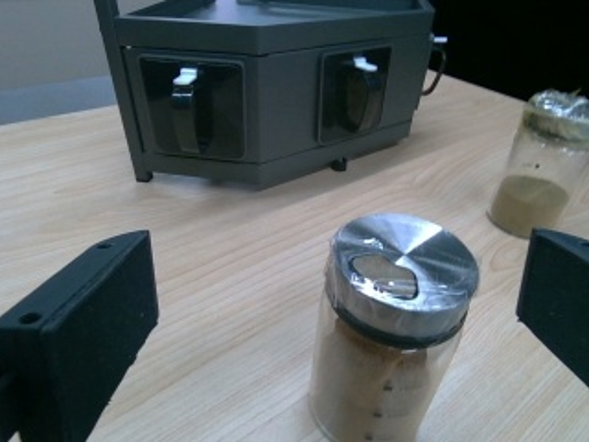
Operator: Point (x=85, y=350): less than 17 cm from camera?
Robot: yes
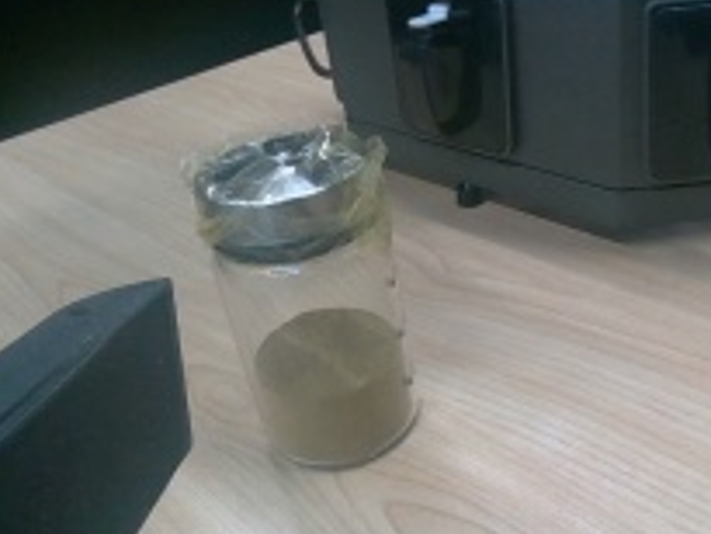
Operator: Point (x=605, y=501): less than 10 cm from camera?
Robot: no
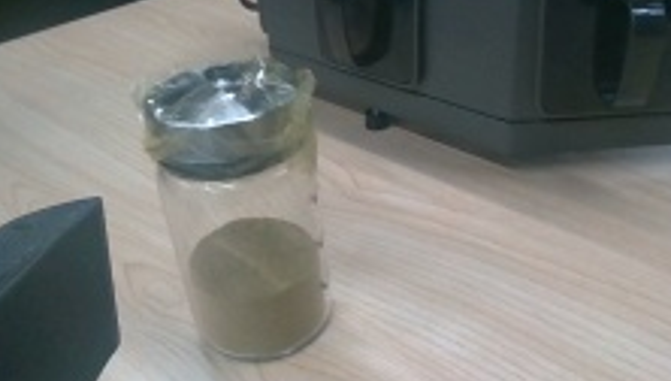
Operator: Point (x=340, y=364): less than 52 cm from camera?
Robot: yes
